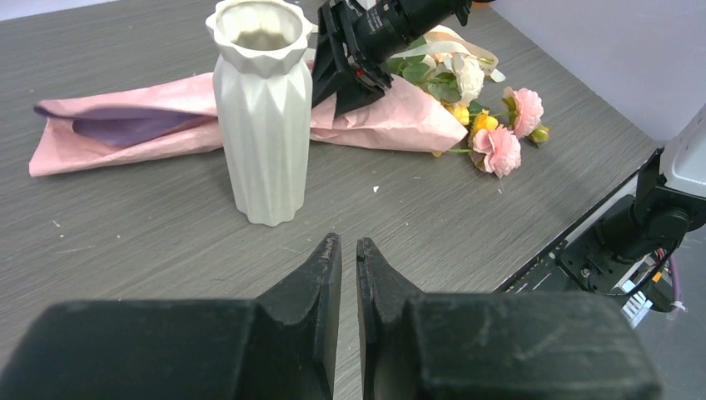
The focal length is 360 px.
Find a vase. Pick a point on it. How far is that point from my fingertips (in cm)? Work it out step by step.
Where the fingertips would meet: pixel (346, 245), depth: about 14.9 cm
Vase: pixel (258, 28), depth: about 27.4 cm
Forward = object depth - fingertip depth = 27.4 - 14.9 = 12.5 cm
Right of the fingertips: about -7.0 cm
Down from the fingertips: about -15.1 cm
Distance = sqrt(forward^2 + right^2 + down^2) = sqrt(12.5^2 + (-7.0)^2 + (-15.1)^2) = 20.8 cm
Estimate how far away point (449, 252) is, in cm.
45.2
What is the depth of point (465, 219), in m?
0.48
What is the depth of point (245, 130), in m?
0.28
